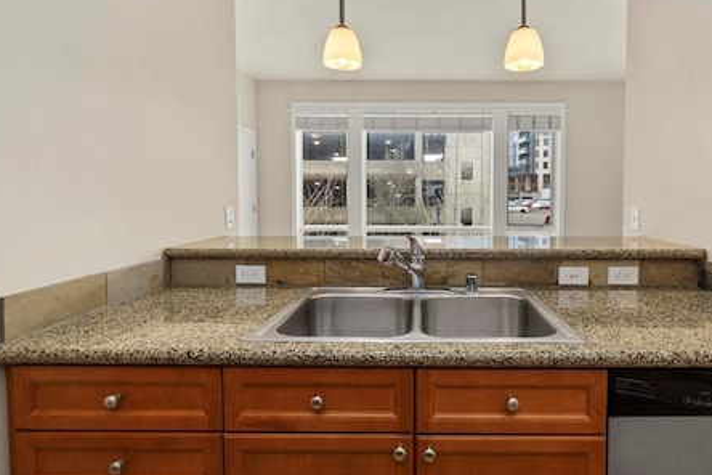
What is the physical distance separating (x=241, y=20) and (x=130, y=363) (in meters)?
3.04

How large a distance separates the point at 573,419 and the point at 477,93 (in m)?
4.48

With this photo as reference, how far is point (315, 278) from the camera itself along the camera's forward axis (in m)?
1.68

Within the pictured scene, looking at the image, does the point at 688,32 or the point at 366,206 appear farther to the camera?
the point at 366,206

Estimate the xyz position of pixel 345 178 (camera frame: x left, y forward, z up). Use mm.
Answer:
(92, 5165, 727)

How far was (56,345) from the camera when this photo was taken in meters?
1.13

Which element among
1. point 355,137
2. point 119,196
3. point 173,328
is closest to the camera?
point 173,328

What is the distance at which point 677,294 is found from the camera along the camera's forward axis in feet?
4.53

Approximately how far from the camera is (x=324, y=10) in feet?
10.1

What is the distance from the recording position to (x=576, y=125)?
469 cm

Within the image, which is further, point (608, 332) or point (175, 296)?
point (175, 296)

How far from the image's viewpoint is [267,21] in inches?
132

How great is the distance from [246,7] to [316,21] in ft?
1.70

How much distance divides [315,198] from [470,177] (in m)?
1.92

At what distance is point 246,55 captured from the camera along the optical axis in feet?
13.8

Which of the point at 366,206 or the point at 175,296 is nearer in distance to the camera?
the point at 175,296

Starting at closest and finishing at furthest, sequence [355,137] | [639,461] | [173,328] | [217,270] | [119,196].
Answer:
[639,461], [173,328], [119,196], [217,270], [355,137]

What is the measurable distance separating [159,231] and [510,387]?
1.34 metres

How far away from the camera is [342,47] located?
1848mm

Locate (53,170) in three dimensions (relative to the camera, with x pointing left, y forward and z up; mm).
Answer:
(773, 1220, 182)

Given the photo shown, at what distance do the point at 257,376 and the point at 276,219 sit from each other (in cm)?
437

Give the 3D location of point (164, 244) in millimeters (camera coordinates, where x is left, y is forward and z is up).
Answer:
(700, 1715, -17)

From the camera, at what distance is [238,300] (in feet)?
5.03
